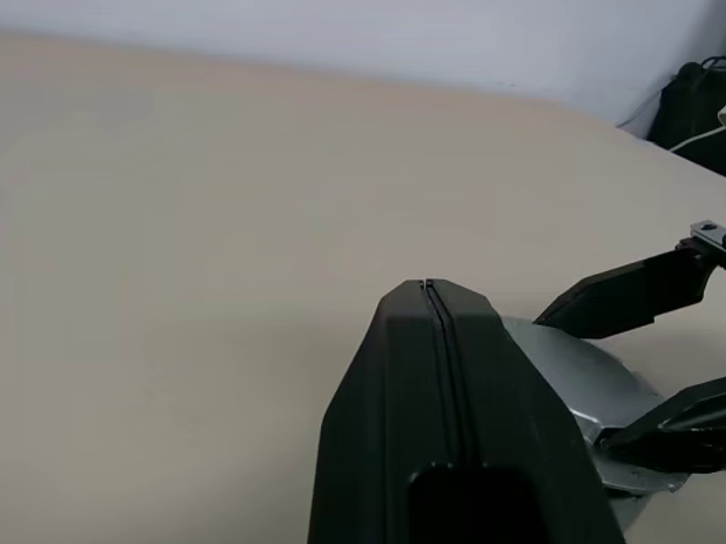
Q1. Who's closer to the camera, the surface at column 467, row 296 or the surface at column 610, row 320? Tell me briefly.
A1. The surface at column 467, row 296 is nearer the lens.

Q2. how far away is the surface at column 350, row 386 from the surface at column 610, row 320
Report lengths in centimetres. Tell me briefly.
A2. 17.3 cm

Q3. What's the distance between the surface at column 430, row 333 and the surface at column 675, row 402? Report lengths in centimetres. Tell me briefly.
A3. ~10.5 cm

